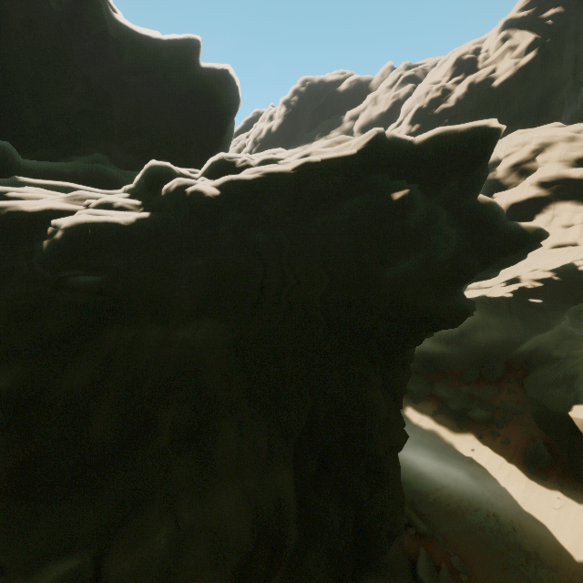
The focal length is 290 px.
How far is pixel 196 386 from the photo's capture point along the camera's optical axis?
8586 millimetres

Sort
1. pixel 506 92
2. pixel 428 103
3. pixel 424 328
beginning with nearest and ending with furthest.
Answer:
pixel 424 328 < pixel 506 92 < pixel 428 103

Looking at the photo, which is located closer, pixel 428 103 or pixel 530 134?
pixel 530 134

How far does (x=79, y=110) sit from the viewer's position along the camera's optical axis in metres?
28.6

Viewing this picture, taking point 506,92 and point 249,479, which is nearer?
point 249,479

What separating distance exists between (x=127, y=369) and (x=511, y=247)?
1334 centimetres

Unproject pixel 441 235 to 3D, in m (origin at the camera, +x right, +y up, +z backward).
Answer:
(5.02, 1.88, -9.77)

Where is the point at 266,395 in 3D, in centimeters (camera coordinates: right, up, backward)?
(-82, -340, -952)

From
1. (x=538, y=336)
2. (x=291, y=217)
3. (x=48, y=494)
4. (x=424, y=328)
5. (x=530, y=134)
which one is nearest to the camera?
(x=48, y=494)

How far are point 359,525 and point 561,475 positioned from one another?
49.5ft

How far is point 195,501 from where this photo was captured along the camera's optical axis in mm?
6941

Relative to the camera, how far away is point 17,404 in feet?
22.0

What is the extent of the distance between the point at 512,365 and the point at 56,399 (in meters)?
29.9

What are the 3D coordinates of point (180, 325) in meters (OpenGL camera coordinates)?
(-3.78, -1.17, -9.96)

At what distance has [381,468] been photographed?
9.56m

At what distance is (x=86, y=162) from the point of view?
22.7m

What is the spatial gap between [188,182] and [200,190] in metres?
0.92

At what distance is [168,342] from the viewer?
910 centimetres

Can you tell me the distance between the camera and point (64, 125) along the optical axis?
90.2 feet

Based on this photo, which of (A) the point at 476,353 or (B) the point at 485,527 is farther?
(A) the point at 476,353

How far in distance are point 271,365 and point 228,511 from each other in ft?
13.7

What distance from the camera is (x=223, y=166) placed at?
11438 mm

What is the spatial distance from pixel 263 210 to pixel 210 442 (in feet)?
23.5
